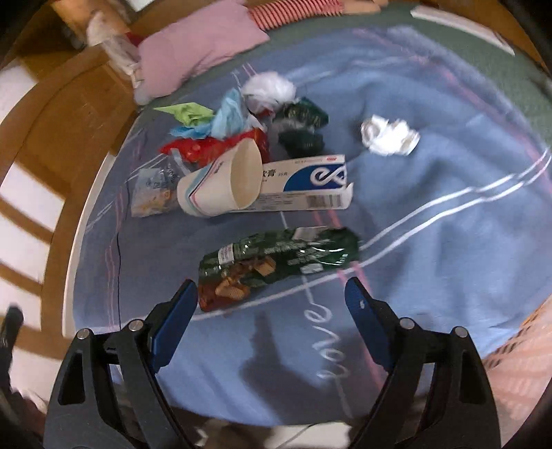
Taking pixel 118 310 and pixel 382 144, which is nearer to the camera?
pixel 382 144

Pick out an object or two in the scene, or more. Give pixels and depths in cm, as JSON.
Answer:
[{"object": "white wad", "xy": [269, 88], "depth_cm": 24.4}, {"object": "crumpled white tissue", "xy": [390, 135], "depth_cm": 17.1}, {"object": "blue-and-white carton", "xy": [307, 187], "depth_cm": 18.6}, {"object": "paper cup", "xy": [221, 187], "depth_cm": 17.2}, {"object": "green snack wrapper", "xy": [276, 259], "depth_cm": 16.4}]

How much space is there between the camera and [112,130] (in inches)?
22.84

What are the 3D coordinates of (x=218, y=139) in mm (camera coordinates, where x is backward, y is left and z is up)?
(-258, 72, 111)

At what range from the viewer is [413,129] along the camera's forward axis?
0.19m

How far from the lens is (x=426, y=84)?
8.20 inches

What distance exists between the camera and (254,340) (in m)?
0.16

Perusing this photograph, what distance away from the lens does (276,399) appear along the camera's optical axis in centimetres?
13.4

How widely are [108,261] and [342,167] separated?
40.3 cm

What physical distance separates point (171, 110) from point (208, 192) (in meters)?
0.20

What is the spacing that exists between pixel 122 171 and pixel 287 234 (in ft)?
1.68

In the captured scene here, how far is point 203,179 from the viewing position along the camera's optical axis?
19.6 centimetres

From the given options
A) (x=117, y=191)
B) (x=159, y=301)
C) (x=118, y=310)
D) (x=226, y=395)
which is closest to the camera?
(x=226, y=395)

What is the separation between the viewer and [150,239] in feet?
0.89

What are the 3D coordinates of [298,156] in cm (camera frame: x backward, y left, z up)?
(-21.6, -2.6, 7.1)

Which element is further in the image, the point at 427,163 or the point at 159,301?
the point at 159,301

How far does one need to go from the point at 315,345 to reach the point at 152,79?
903mm

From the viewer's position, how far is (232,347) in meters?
0.17
